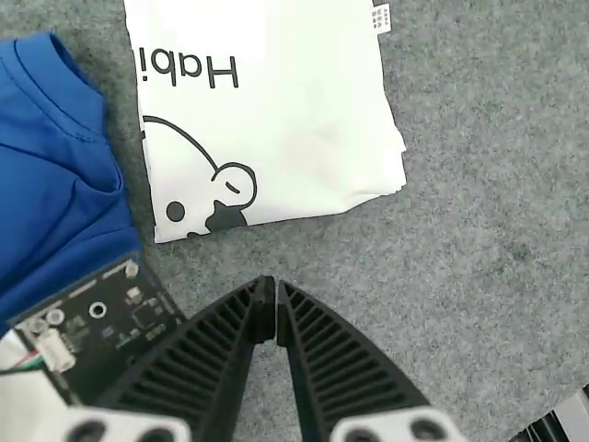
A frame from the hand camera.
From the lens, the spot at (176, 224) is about 22.7 cm away.
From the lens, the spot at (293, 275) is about 25.2 cm away.
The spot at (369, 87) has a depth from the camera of 24.2 cm.
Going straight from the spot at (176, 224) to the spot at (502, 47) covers 25.0 cm.
